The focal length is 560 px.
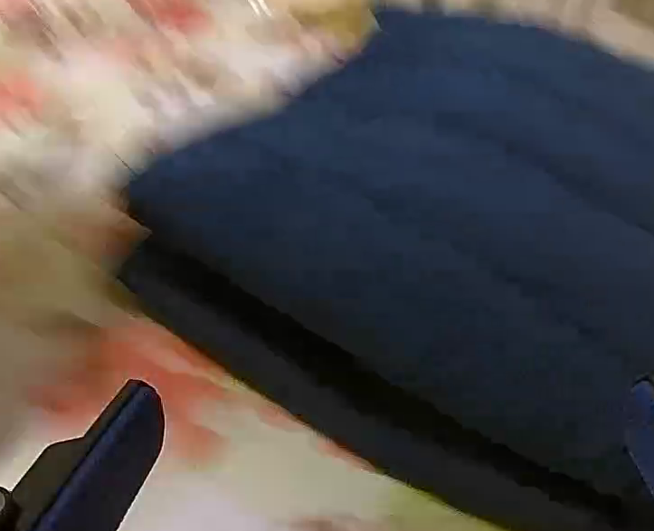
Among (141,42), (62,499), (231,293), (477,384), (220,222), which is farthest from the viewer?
(141,42)

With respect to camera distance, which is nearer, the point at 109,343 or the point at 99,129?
the point at 109,343

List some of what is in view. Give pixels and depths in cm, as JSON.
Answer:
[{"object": "folded navy ribbed garment", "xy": [462, 213], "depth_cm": 15.2}]

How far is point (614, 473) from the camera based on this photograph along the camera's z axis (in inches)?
5.03

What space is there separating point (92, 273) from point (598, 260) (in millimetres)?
207

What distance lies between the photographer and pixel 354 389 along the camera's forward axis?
0.585ft

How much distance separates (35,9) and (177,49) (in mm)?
142

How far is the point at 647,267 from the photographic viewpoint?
0.466ft

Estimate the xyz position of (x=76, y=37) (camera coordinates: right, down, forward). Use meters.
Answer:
(-0.225, -0.194, 0.427)

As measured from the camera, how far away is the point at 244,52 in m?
0.464

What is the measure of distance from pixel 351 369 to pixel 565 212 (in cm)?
8.3

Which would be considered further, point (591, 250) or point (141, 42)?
point (141, 42)

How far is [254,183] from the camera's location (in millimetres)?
170

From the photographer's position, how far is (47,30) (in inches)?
16.19

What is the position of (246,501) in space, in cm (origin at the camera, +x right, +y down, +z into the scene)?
(-2.8, 7.8, 17.4)

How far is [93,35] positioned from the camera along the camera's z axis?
439 mm

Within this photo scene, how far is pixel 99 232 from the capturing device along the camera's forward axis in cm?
26.2

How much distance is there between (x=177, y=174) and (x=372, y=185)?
0.220ft
